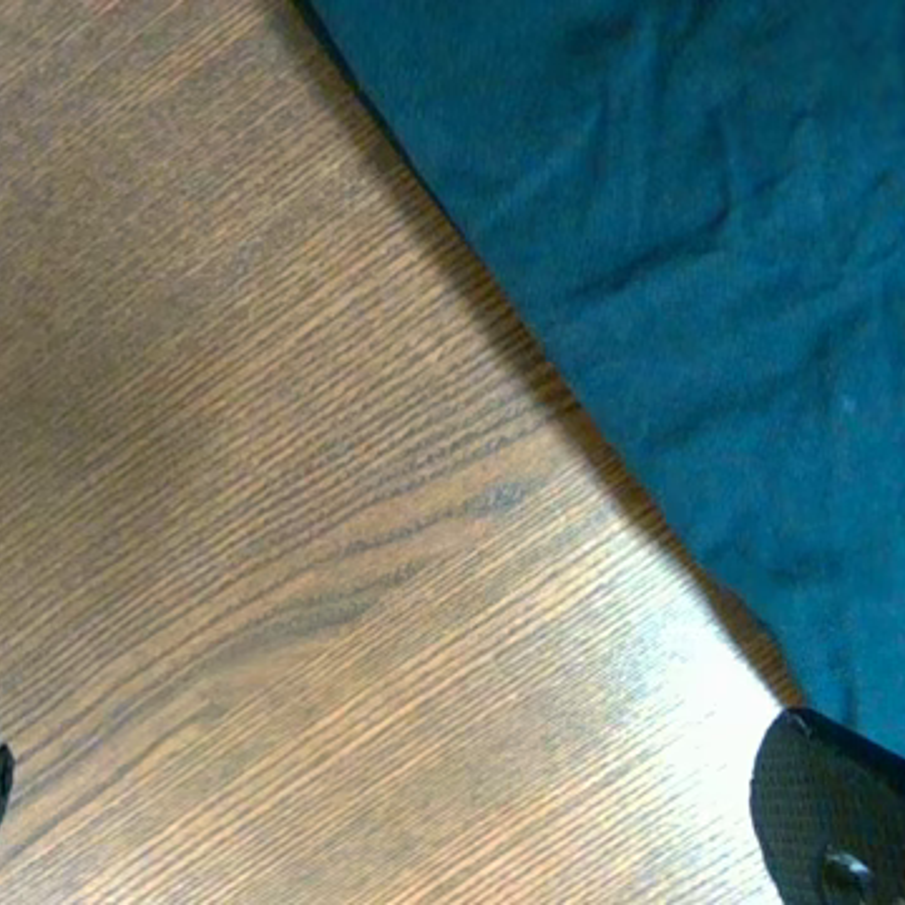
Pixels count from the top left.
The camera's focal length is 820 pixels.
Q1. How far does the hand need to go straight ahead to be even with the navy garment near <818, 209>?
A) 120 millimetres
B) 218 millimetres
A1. A

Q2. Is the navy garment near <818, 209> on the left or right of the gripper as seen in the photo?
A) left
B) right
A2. B

